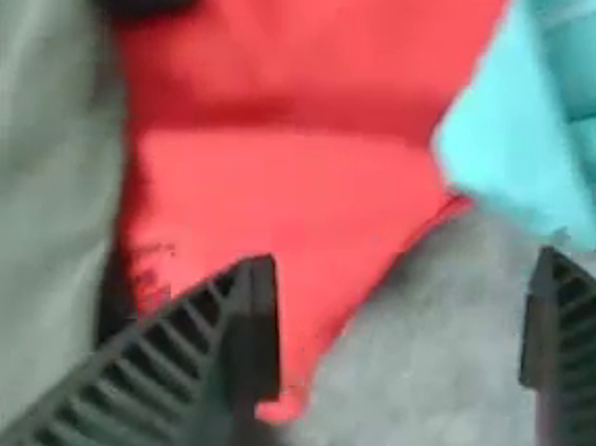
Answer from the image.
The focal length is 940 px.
**The surface at (317, 321) closer than 10 cm to the lens? (Y/N)**
N

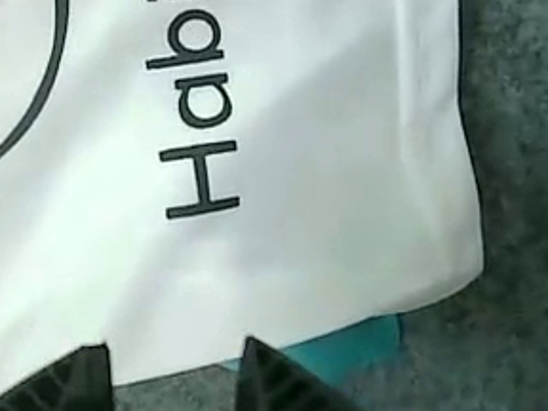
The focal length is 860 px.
**The teal garment seen at (347, 351) closer than 20 cm to the lens? (Y/N)**
N

